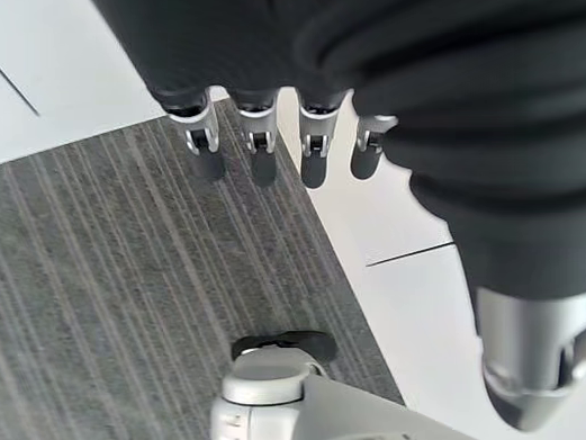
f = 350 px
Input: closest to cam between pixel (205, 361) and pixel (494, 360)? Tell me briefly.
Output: In the comparison between pixel (205, 361) and pixel (494, 360), the closer to the camera is pixel (494, 360).
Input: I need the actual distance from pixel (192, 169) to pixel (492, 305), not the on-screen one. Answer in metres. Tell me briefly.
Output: The straight-line distance between pixel (192, 169) and pixel (492, 305) is 0.667 metres.
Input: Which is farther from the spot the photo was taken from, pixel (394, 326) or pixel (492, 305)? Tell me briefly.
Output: Of the pair pixel (394, 326) and pixel (492, 305), the one farther out is pixel (394, 326).
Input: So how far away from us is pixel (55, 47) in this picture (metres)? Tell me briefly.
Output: The camera is separated from pixel (55, 47) by 0.503 metres.
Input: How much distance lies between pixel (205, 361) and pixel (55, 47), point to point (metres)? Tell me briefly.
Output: Pixel (205, 361) and pixel (55, 47) are 0.509 metres apart.
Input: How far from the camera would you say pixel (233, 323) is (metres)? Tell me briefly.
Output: Pixel (233, 323) lies at roughly 0.636 metres from the camera.
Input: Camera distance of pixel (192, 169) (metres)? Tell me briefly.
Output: Pixel (192, 169) lies at roughly 0.688 metres from the camera.
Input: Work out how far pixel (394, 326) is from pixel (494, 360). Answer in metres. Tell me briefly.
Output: In the real scene, pixel (394, 326) and pixel (494, 360) are separated by 0.542 metres, point to point.
